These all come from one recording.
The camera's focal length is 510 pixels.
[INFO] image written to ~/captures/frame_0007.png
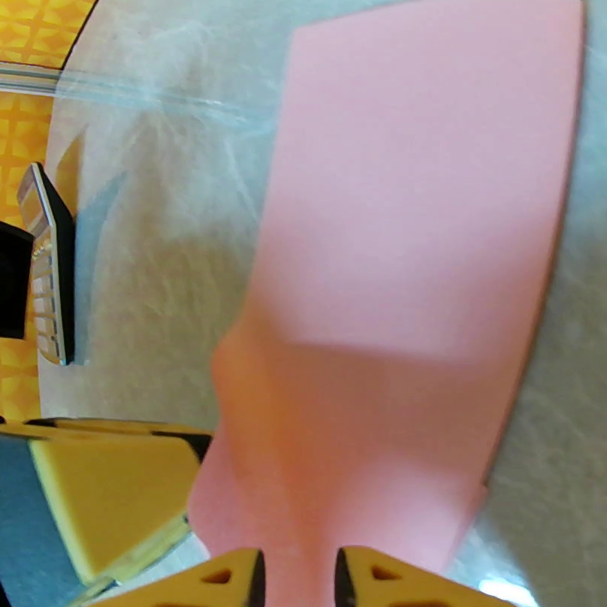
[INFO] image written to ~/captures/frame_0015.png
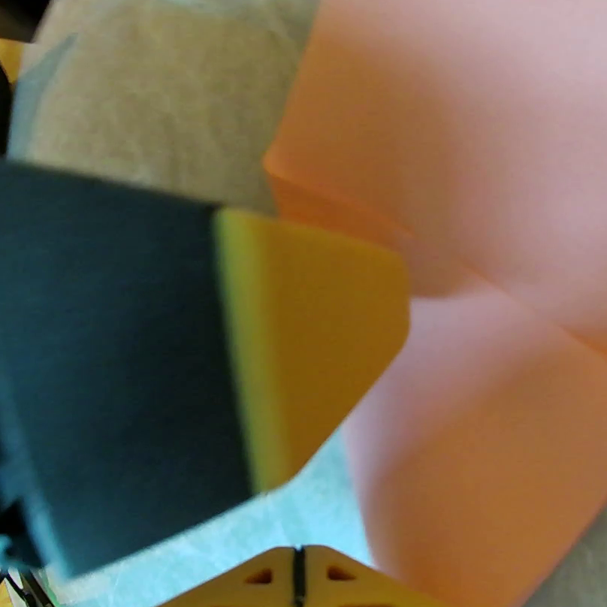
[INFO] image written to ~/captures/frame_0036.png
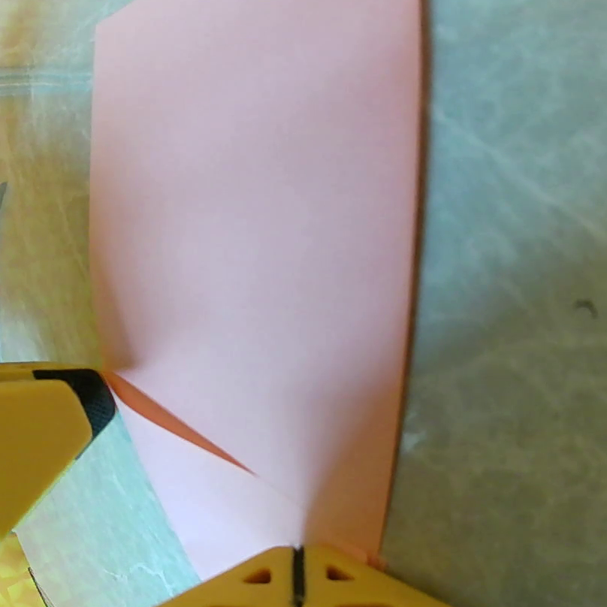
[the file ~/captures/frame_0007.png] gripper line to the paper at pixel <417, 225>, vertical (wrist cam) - up by 5 centimeters
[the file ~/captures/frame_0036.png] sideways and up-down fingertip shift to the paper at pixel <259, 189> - left by 1 centimeter, up by 6 centimeters
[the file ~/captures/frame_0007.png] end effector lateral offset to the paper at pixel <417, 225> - right by 3 centimeters
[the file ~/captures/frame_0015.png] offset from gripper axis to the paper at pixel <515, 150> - right by 4 centimeters, up by 7 centimeters
